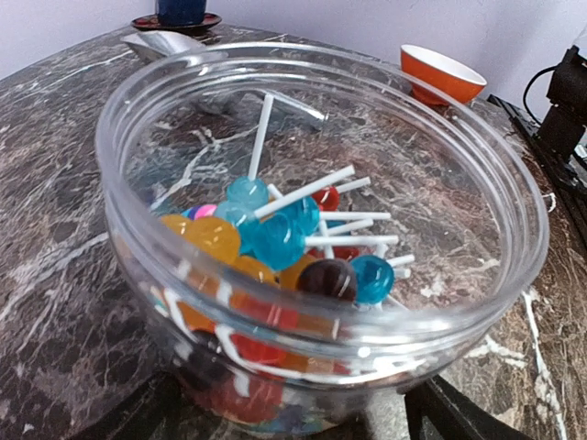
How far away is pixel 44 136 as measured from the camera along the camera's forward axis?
0.643ft

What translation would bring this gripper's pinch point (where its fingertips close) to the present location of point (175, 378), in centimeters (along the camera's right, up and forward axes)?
(-4.0, 0.1, 0.1)

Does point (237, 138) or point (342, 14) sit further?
point (342, 14)

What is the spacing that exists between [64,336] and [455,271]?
0.656ft

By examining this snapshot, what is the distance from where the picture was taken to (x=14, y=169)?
16.6 centimetres

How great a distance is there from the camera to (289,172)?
20.1 cm

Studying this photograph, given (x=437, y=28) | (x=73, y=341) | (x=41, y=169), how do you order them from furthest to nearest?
(x=437, y=28), (x=41, y=169), (x=73, y=341)

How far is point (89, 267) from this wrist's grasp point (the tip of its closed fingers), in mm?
108

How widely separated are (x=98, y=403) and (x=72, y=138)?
19.3cm

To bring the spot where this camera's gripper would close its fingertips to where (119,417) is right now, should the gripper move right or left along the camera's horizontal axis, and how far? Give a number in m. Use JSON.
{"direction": "left", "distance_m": 0.043}

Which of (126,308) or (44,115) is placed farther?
(44,115)

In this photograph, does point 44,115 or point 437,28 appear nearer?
point 44,115

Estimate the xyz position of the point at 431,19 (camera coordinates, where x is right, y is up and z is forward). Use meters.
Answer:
(0.266, 0.368, 0.451)

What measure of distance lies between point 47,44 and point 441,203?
589 mm

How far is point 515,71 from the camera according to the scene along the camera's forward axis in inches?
17.58

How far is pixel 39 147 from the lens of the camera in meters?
0.18

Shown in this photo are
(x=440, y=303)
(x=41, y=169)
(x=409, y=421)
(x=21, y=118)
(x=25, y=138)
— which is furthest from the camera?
(x=21, y=118)

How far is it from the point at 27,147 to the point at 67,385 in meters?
0.19

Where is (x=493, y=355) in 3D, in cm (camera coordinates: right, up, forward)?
(10.6, -6.8, 12.6)

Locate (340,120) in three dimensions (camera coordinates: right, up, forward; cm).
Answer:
(4.9, 8.9, 26.7)

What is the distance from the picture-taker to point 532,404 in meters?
0.11

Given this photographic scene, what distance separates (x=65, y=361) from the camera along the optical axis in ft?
0.32

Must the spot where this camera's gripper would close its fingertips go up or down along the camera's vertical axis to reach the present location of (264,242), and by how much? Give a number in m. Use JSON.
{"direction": "up", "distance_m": 0.048}

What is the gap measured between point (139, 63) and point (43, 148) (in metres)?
0.19

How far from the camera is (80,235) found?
14.0 cm

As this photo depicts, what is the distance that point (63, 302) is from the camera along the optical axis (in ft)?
0.37

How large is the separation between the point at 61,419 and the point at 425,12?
26.51 inches
